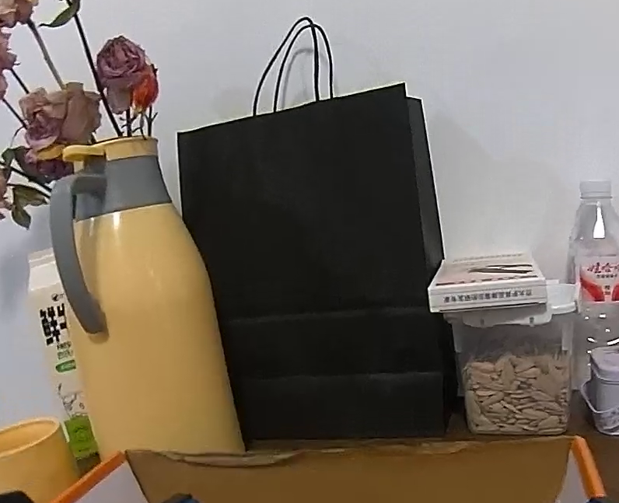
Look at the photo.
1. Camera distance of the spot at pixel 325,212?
about 542 millimeters
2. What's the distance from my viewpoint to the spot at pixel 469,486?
about 331 millimeters
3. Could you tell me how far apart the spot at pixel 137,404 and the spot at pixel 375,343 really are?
about 223 millimeters
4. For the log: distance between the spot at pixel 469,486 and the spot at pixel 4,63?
about 574 millimeters
